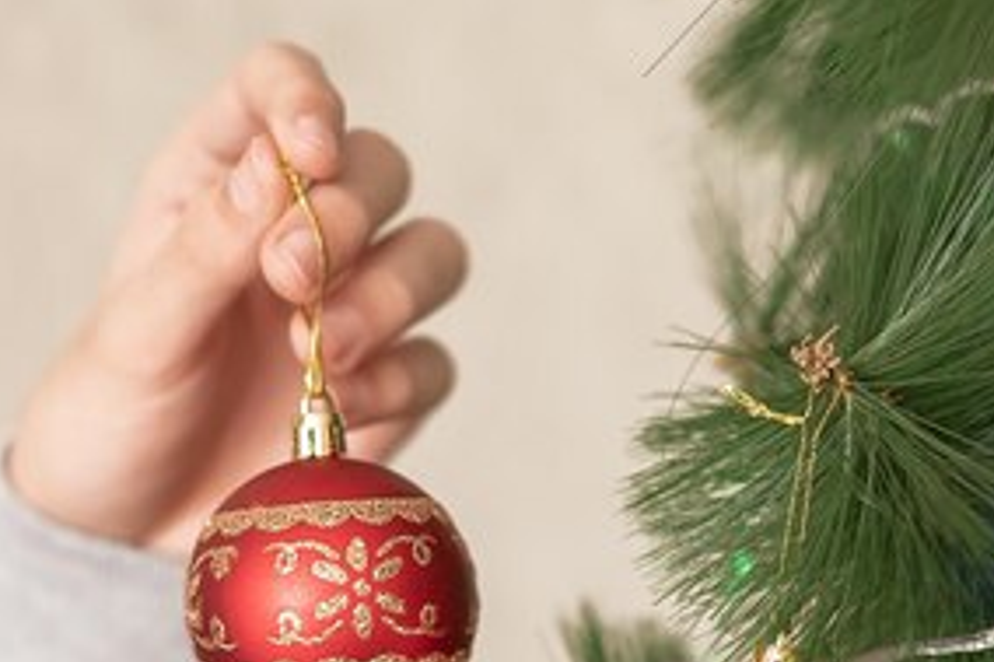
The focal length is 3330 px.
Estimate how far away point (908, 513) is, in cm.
61.7
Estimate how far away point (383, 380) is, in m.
0.88
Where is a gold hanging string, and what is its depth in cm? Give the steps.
Location: (316, 292)
Endpoints: (285, 155), (320, 394)
Apparent size = √((320 − 285)² + (394 − 155)²) = 242 px
Physical size ≈ 5.1 cm
Depth = focal length × physical size / apparent size = 3330 × 5.1 / 242 = 70.2 cm
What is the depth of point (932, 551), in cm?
62.8
